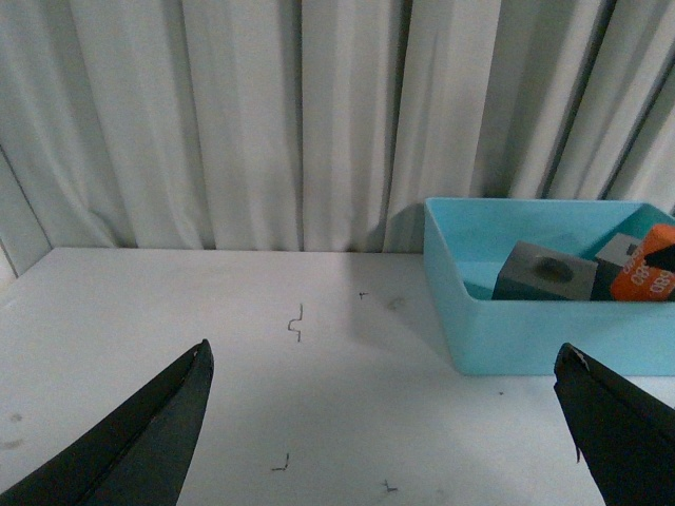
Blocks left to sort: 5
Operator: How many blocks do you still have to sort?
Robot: I still have 5 blocks to sort.
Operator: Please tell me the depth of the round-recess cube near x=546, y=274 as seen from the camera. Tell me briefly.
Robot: Depth: 45.6cm.
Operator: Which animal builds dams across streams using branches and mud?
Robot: Beavers build dams across streams using branches and mud.
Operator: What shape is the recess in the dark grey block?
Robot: The recess is round.
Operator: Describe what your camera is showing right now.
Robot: Two black gripper fingers reach over a marked white table, with a light blue bin holding grey blocks and an orange object on the right and a pale curtain behind.
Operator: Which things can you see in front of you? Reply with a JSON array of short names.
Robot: ["pale curtain", "white tabletop", "light blue bin", "dark grey block with a round recess", "grey block", "orange object with pale markings", "two black gripper fingers"]
